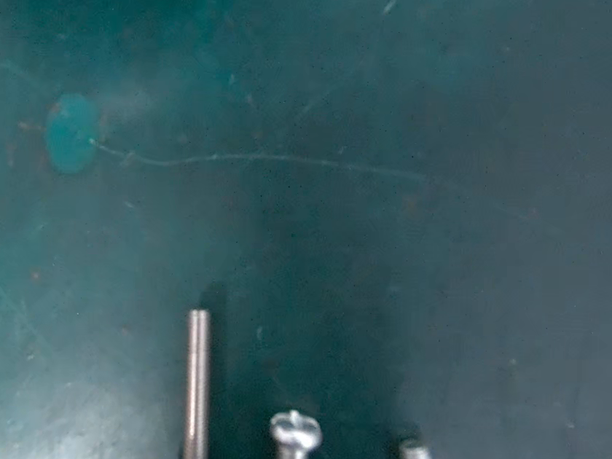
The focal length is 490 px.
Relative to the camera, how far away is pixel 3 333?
0.092 meters

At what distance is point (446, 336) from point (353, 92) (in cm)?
4.6

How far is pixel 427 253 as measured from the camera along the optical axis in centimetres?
10.1

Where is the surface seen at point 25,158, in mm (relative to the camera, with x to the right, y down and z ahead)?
(-59, -14, 93)

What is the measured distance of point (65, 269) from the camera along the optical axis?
9.4 centimetres

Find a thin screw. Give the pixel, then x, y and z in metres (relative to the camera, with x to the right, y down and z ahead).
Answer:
(197, 390), at (-0.021, 0.029, 0.091)

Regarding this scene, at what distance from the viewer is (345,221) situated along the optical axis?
99mm

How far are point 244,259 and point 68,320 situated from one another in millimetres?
39

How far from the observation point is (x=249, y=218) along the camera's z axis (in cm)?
9.8

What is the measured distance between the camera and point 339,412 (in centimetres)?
9.9

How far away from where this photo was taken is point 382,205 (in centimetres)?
10.0

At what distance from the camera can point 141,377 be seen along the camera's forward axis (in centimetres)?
9.5

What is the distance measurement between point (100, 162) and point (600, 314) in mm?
97

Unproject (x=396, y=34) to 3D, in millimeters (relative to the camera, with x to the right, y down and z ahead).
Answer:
(16, -34, 100)

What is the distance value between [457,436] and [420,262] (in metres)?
0.031
